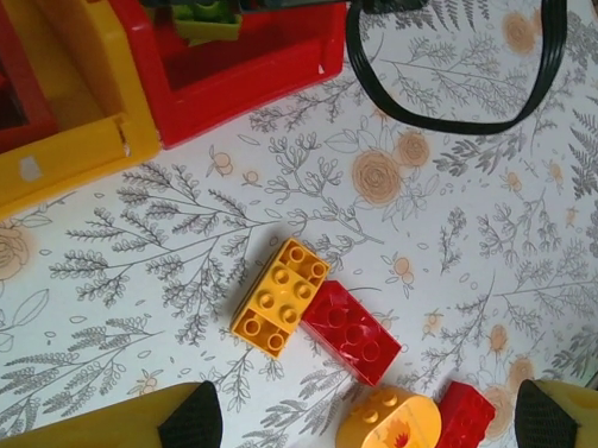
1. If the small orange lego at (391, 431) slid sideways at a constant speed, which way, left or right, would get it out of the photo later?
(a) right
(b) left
(b) left
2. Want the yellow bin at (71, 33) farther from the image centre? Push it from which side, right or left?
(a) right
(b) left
(a) right
